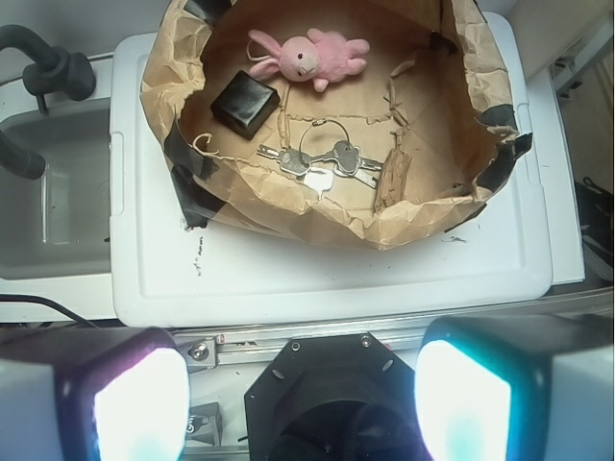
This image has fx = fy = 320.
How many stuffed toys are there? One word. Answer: One
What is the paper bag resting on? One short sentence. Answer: It is resting on a white plastic surface.
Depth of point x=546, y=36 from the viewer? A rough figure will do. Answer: around 258 millimetres
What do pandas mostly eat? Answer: Mostly bamboo
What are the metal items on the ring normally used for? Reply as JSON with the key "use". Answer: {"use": "opening locks"}
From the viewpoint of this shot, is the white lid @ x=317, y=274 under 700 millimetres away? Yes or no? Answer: yes
